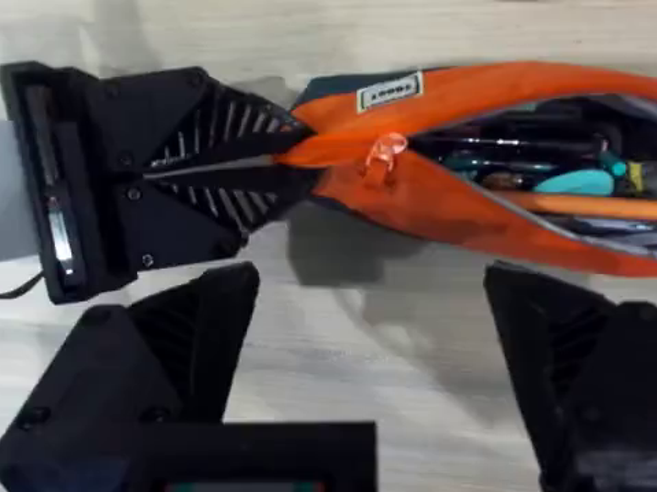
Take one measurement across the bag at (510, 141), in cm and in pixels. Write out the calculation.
Actual span ≈ 8.9 cm
Endpoints: (491, 252), (525, 62)
Span in pixels = √((525 - 491)² + (252 - 62)²) = 193 px
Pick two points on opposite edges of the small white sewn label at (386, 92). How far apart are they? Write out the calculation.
Actual span ≈ 3.6 cm
Endpoints: (357, 101), (423, 82)
Span in pixels = √((423 - 357)² + (101 - 82)²) = 69 px
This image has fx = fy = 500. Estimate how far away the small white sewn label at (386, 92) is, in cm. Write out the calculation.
Depth = focal length · actual span / span in pixels = 500 · 3.6 / 69 = 26.1 cm
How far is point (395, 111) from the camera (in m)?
0.235
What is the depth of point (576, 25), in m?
0.287
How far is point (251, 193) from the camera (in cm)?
23.9
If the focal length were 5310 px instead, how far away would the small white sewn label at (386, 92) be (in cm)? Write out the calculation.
Depth = focal length · actual span / span in pixels = 5310 · 3.6 / 69 = 277.0 cm
